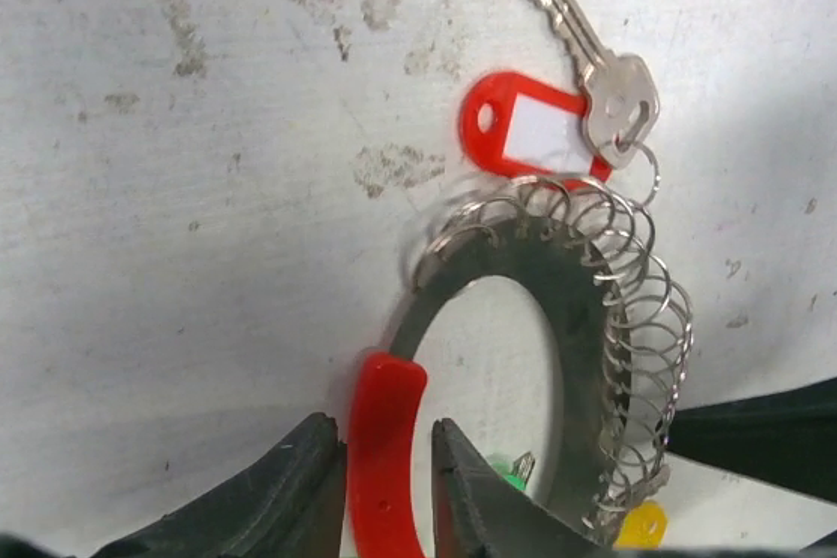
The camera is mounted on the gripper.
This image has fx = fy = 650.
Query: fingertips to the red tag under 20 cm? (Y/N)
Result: Y
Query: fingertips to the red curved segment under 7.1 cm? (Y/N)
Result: Y
